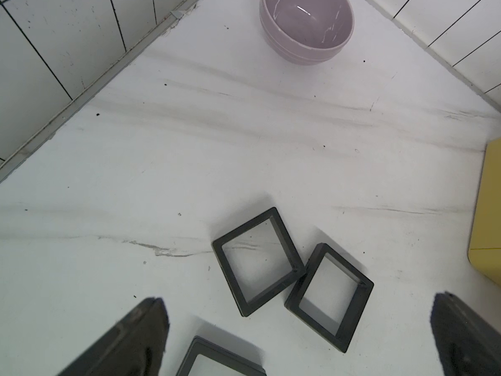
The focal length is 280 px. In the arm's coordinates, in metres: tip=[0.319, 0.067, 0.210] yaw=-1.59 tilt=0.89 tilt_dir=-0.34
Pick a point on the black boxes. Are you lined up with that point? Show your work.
Black boxes: pixel (255, 260)
Spot straight below the gripper: (216, 276)
Offset right in the image ≈ 0.037 m
Offset up in the image ≈ 0.013 m
Image right, in the arm's axes = (cos(yaw), sin(yaw)) = (cos(-1.59), sin(-1.59)) = (-0.019, -1.000)
Image up, in the arm's axes = (-sin(yaw), cos(yaw)) = (1.000, -0.019)
Move = offset right × image right + offset up × image up = 0.037 × (-0.019, -1.000) + 0.013 × (1.000, -0.019) = (0.012, -0.037) m
New position = tip + move = (0.319, 0.067) + (0.012, -0.037) = (0.331, 0.030) m
Length of the move = √(0.012² + (-0.037)²) = 0.039 m
Lined up (within 0.02 m)? 0.039 ≥ 0.02, so no
